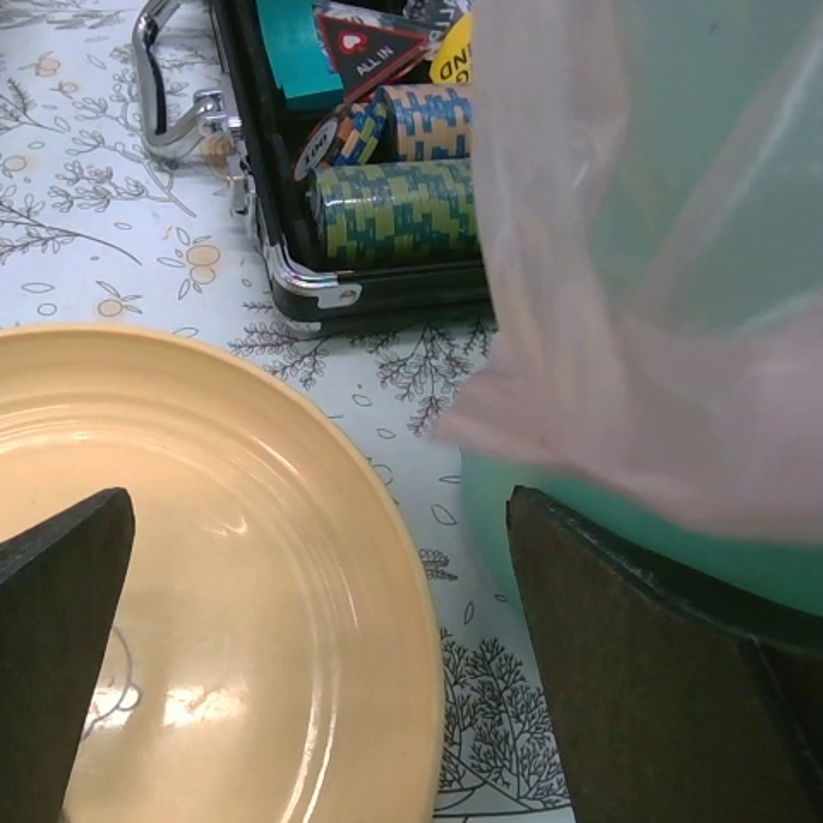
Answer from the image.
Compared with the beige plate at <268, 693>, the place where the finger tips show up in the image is higher.
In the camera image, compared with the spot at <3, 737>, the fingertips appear higher.
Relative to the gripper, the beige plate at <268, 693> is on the left.
